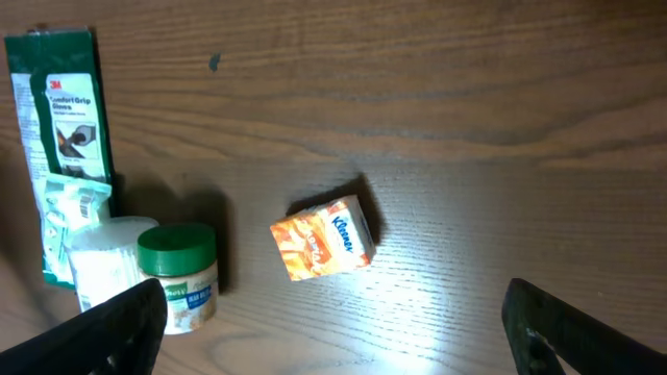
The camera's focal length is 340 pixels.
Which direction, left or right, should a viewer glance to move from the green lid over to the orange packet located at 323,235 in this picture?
right
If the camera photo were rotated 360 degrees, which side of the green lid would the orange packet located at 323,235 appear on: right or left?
right
